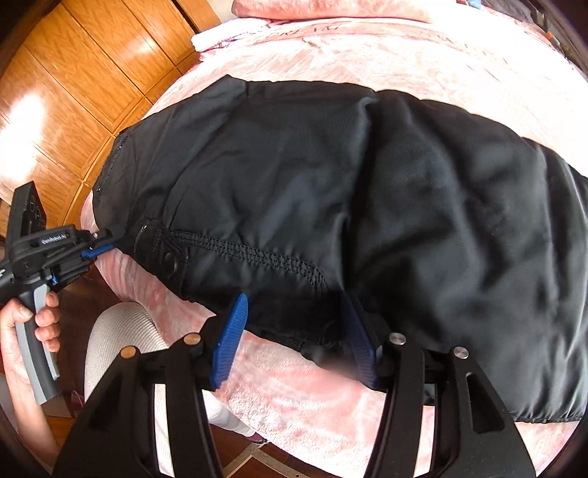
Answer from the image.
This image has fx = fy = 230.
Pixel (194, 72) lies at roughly forty-five centimetres from the camera.
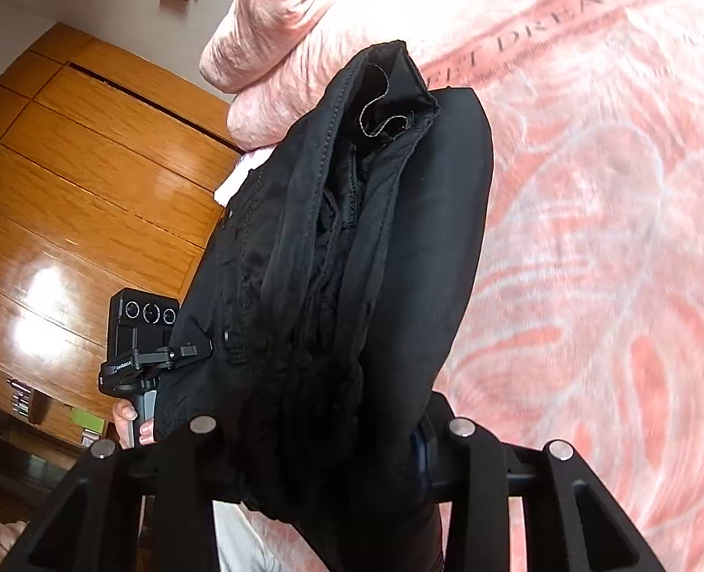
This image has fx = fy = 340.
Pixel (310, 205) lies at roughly ten centimetres from the camera.
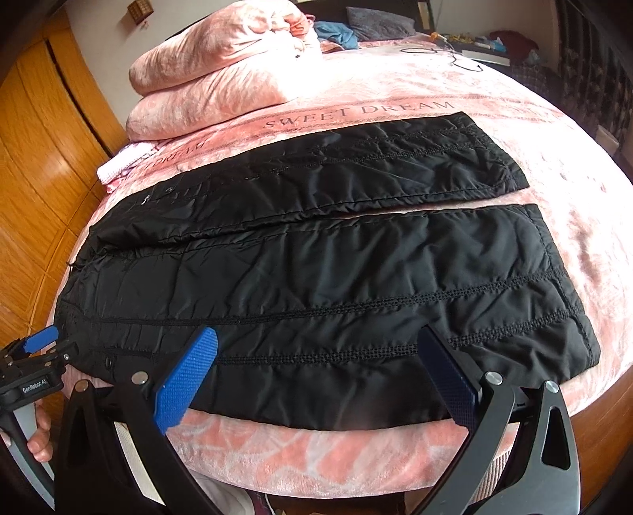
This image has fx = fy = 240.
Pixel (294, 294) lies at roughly twenty-two centimetres from the camera.
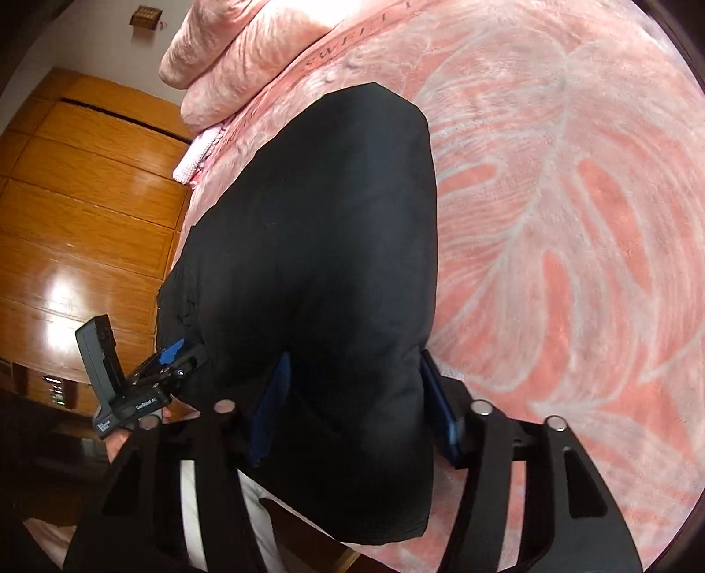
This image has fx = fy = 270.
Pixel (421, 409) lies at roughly nine centimetres from the camera.
